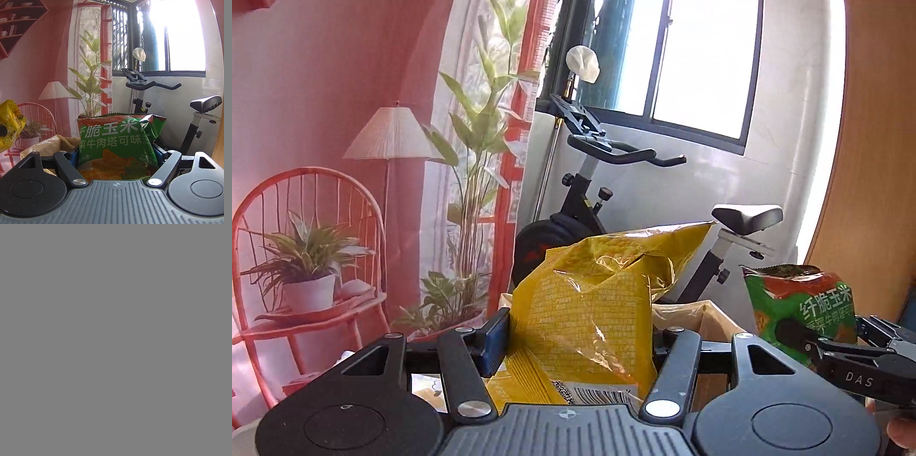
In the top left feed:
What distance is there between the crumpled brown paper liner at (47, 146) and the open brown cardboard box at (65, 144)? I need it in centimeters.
7.2 centimeters
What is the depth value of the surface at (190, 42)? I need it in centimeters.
98.6 centimeters
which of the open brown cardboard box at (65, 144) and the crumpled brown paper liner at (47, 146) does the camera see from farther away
The open brown cardboard box
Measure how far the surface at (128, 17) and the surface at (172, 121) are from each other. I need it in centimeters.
161.0 centimeters
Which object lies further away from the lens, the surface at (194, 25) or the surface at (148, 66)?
The surface at (148, 66)
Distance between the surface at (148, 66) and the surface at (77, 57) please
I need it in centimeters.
101.2 centimeters
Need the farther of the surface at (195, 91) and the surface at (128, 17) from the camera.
The surface at (128, 17)
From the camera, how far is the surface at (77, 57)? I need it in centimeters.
87.4 centimeters
